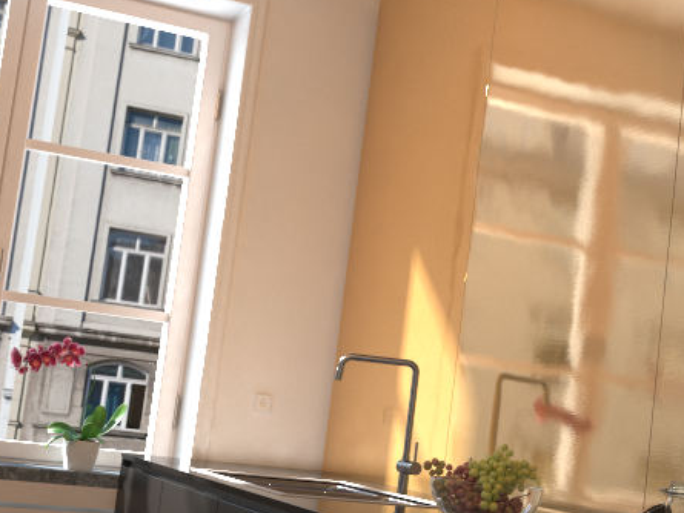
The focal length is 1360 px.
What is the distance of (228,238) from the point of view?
4.80 m

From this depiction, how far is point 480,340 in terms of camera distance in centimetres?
378

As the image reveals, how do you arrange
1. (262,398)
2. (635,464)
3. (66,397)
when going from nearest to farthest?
(635,464) → (262,398) → (66,397)

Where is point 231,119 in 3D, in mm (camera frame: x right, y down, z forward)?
(-387, -487, 4914)

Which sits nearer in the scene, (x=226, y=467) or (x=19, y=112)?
(x=226, y=467)

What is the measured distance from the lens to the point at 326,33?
4.99 metres

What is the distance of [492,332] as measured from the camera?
3711 mm

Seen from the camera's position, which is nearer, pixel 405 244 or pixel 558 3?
pixel 558 3

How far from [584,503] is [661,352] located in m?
0.44

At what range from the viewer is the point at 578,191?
3.37 metres

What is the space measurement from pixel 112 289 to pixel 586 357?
49879 millimetres

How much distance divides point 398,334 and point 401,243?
31 cm

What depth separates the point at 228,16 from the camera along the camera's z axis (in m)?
5.07

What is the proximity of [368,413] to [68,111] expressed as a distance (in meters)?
49.7

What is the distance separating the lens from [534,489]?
8.18 ft

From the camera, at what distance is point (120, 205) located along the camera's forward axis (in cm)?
5276

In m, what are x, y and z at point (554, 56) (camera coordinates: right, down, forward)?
(0.57, -0.54, 3.62)

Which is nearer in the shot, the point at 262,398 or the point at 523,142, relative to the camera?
the point at 523,142

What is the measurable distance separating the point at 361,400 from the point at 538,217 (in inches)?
50.1

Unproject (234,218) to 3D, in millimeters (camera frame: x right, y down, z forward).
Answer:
(-369, -130, 4808)

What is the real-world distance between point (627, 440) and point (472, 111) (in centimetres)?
142

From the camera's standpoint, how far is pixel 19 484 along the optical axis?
4.52 meters

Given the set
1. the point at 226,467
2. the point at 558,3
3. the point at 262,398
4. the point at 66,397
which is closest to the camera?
the point at 558,3
